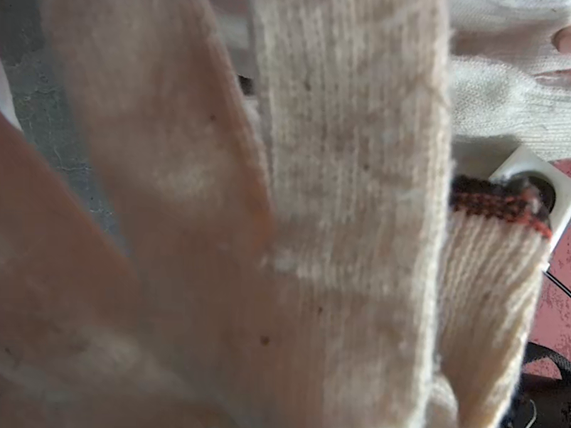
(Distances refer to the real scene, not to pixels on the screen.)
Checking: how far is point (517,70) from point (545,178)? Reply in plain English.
Estimated: 1.8 inches.
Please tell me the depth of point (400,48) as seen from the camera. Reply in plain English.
The camera is 2.4 inches from point (400,48).
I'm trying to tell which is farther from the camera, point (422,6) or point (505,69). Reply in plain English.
Probably point (505,69).
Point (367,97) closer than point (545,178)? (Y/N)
Y
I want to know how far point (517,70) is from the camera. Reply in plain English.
I'd say 7.5 inches.
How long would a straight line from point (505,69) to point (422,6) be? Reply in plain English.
Around 6.0 inches, point to point.
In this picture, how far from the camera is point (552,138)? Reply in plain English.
About 7.9 inches.
